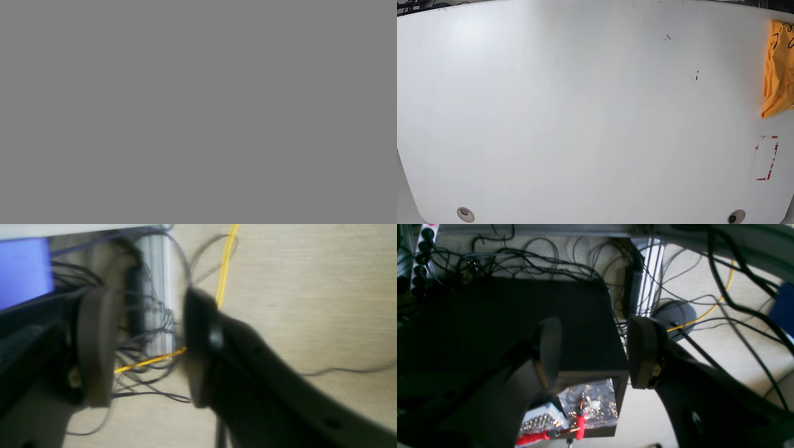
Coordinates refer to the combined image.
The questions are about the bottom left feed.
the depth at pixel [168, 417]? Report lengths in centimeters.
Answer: Looks like 74.6 centimeters.
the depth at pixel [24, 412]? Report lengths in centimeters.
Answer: Looks like 6.1 centimeters.
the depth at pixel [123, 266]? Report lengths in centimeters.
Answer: Looks like 60.3 centimeters.
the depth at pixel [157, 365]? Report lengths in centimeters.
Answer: Looks like 67.3 centimeters.
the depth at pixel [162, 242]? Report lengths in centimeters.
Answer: Looks like 56.8 centimeters.
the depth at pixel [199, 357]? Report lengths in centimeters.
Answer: Looks like 9.6 centimeters.
